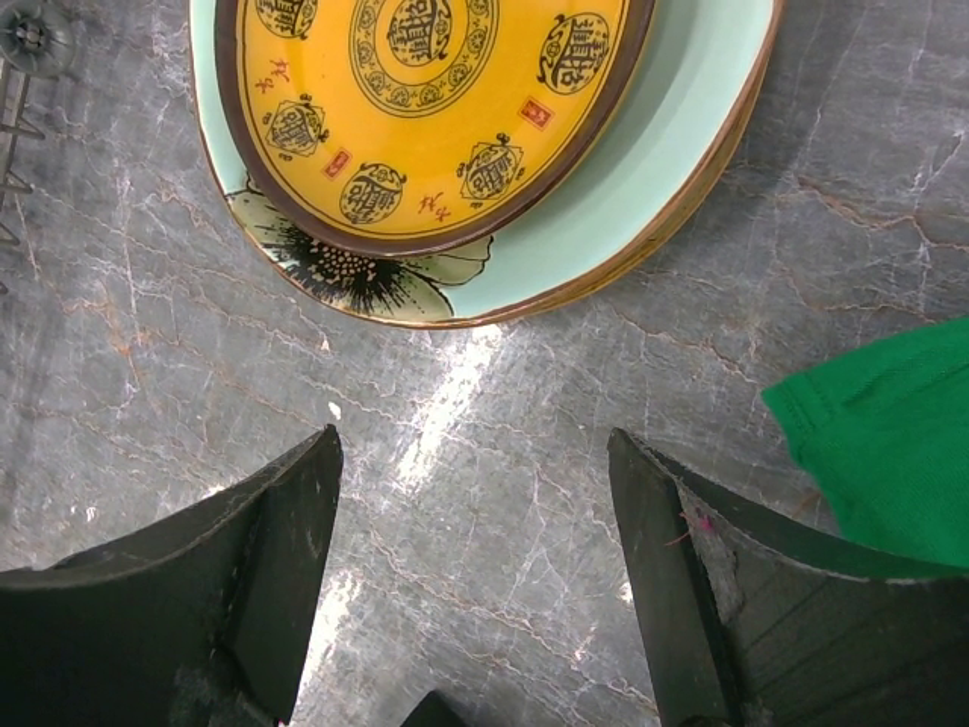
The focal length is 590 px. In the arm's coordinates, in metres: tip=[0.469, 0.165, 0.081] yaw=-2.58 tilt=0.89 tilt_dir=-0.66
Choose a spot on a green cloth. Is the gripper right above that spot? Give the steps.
Green cloth: at (872, 420)
Going straight down, the gripper lands at: (548, 415)
Gap right in the image ≈ 0.089 m
Gap up in the image ≈ 0.009 m
Image right, in the arm's axes = (cos(yaw), sin(yaw)) = (cos(-2.58), sin(-2.58)) = (-0.846, -0.533)
Image up, in the arm's axes = (-sin(yaw), cos(yaw)) = (0.533, -0.846)
Move = gap right × image right + gap up × image up = 0.089 × (-0.846, -0.533) + 0.009 × (0.533, -0.846) = (-0.070, -0.055) m
Target = tip + move = (0.469, 0.165) + (-0.070, -0.055) = (0.399, 0.110) m
Length of the move = √((-0.070)² + (-0.055)²) = 0.089 m
Lined up (within 0.02 m)? 0.089 ≥ 0.02, so no
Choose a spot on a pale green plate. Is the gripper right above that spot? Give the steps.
Pale green plate: at (707, 52)
Going straight down, the gripper lands at: (548, 415)
Gap right in the image ≈ 0.054 m
Gap up in the image ≈ 0.099 m
Image right, in the arm's axes = (cos(yaw), sin(yaw)) = (cos(-2.58), sin(-2.58)) = (-0.846, -0.533)
Image up, in the arm's axes = (-sin(yaw), cos(yaw)) = (0.533, -0.846)
Move = gap right × image right + gap up × image up = 0.054 × (-0.846, -0.533) + 0.099 × (0.533, -0.846) = (0.007, -0.113) m
Target = tip + move = (0.469, 0.165) + (0.007, -0.113) = (0.476, 0.052) m
Length of the move = √(0.007² + (-0.113)²) = 0.113 m
Lined up (within 0.02 m)? 0.113 ≥ 0.02, so no
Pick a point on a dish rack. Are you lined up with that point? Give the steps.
Dish rack: at (35, 29)
Going straight down, the gripper lands at: (548, 415)
Gap right in the image ≈ -0.219 m
Gap up in the image ≈ 0.163 m
Image right, in the arm's axes = (cos(yaw), sin(yaw)) = (cos(-2.58), sin(-2.58)) = (-0.846, -0.533)
Image up, in the arm's axes = (-sin(yaw), cos(yaw)) = (0.533, -0.846)
Move = gap right × image right + gap up × image up = -0.219 × (-0.846, -0.533) + 0.163 × (0.533, -0.846) = (0.272, -0.021) m
Target = tip + move = (0.469, 0.165) + (0.272, -0.021) = (0.741, 0.144) m
Length of the move = √(0.272² + (-0.021)²) = 0.273 m
Lined up (within 0.02 m)? 0.273 ≥ 0.02, so no
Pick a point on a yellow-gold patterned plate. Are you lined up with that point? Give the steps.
Yellow-gold patterned plate: at (401, 127)
Going straight down, the gripper lands at: (548, 415)
Gap right in the image ≈ -0.041 m
Gap up in the image ≈ 0.097 m
Image right, in the arm's axes = (cos(yaw), sin(yaw)) = (cos(-2.58), sin(-2.58)) = (-0.846, -0.533)
Image up, in the arm's axes = (-sin(yaw), cos(yaw)) = (0.533, -0.846)
Move = gap right × image right + gap up × image up = -0.041 × (-0.846, -0.533) + 0.097 × (0.533, -0.846) = (0.086, -0.060) m
Target = tip + move = (0.469, 0.165) + (0.086, -0.060) = (0.555, 0.105) m
Length of the move = √(0.086² + (-0.060)²) = 0.105 m
Lined up (within 0.02 m)? 0.105 ≥ 0.02, so no
